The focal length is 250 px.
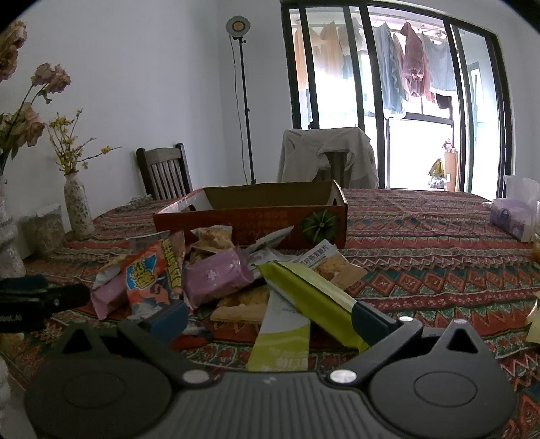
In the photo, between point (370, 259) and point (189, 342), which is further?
point (370, 259)

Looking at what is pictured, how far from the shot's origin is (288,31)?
63.32 inches

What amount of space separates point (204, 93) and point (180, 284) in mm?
1809

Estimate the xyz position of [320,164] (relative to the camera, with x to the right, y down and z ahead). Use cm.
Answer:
(26.1, -42.3, 127.1)

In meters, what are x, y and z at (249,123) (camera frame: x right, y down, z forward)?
(-0.179, -1.004, 1.915)

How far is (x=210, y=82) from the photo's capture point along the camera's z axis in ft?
5.350

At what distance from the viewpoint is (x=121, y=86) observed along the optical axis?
31.01 inches

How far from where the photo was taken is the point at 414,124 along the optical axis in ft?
9.777

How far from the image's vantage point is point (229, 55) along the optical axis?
1684 millimetres

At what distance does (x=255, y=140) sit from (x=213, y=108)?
452mm

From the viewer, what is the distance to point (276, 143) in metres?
1.981

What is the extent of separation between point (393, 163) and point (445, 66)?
1689 mm

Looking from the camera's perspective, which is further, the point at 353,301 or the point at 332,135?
the point at 332,135

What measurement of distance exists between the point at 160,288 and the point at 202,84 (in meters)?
1.817

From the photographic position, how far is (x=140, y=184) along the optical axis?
1.017m

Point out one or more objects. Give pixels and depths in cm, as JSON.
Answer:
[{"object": "long yellow-green packet", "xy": [311, 297], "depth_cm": 21.5}]

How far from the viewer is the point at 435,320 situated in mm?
205

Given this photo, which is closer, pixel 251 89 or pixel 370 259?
pixel 370 259
